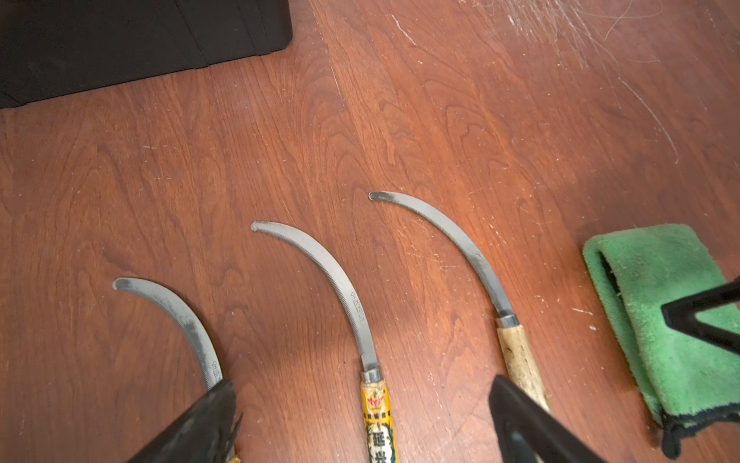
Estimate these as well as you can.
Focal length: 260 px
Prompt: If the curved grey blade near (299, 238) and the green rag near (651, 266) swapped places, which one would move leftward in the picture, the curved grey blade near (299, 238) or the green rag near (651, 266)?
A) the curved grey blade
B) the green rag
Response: B)

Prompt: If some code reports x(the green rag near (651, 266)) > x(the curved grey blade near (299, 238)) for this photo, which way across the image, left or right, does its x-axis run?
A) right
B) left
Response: A)

